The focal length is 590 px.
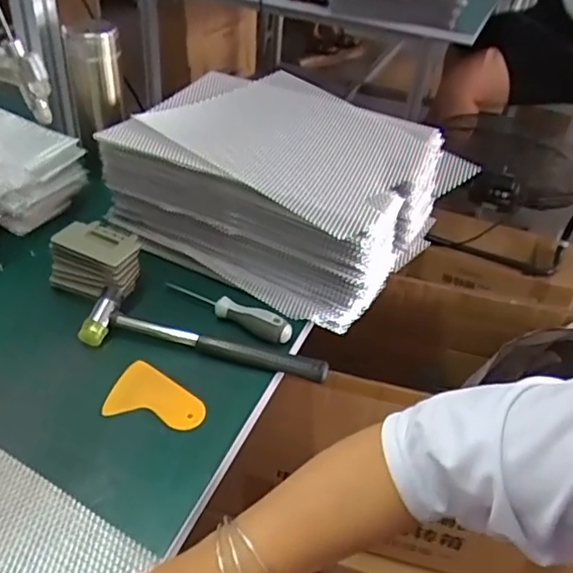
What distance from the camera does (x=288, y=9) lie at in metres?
1.743

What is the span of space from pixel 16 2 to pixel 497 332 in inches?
30.46

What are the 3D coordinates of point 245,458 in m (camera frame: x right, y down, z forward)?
(-0.054, 0.223, 0.760)

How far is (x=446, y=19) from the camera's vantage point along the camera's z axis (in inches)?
58.36

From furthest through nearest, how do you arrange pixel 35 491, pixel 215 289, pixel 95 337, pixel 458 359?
1. pixel 458 359
2. pixel 215 289
3. pixel 95 337
4. pixel 35 491

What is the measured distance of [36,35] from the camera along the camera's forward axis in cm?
75.3

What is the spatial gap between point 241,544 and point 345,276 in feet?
1.011

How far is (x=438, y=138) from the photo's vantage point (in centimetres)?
71.1

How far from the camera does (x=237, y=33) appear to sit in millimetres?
2711

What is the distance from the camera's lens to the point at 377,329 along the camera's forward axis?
865mm

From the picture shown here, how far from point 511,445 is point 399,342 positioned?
0.559 metres

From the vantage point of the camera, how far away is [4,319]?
61.4 cm

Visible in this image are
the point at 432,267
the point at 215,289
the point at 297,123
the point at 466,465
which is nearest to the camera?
the point at 466,465

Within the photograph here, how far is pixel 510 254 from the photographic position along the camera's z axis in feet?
5.815

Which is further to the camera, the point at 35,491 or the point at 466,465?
the point at 35,491

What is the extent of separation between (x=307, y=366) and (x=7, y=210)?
1.308ft

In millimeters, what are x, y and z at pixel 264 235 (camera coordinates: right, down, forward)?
(-23, -54, 616)

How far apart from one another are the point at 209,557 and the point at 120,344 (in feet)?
0.923

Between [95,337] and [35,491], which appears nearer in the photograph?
[35,491]

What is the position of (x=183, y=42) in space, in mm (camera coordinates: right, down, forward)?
(-455, -1077, 2579)

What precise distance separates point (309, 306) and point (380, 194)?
14.1 cm

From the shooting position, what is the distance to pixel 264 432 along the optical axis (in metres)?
0.733

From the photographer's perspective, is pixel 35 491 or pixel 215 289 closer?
pixel 35 491
